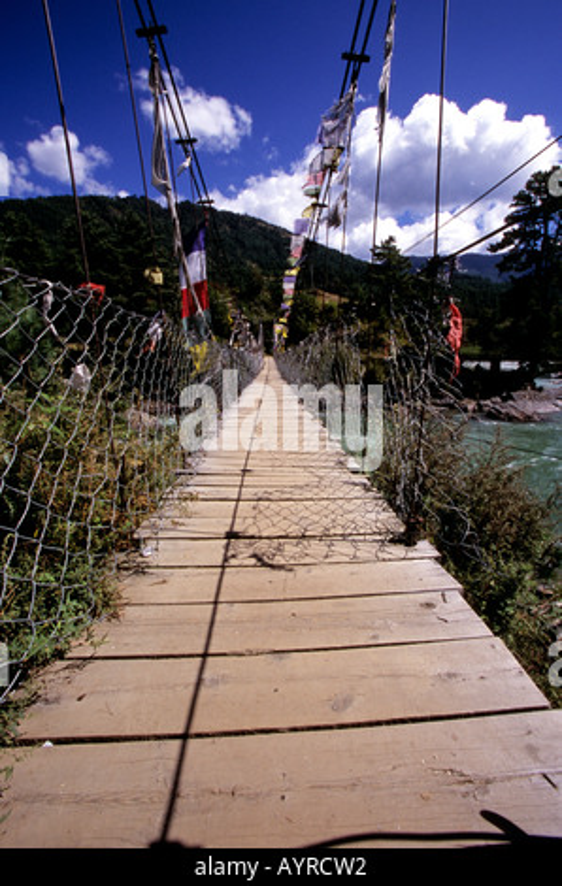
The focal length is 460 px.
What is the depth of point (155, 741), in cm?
97.3
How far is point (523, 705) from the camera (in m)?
1.044
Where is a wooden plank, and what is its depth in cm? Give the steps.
Position in the image: (278, 690)
Opposite edges: (33, 709), (527, 679)
Size in the image = sqrt((527 - 33)^2 + (709 - 679)^2) = 495 px
True size: about 115.0 cm
Depth = focal length * true size / size in the image = 460 * 115.0 / 495 = 106.9 cm
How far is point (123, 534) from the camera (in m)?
1.567
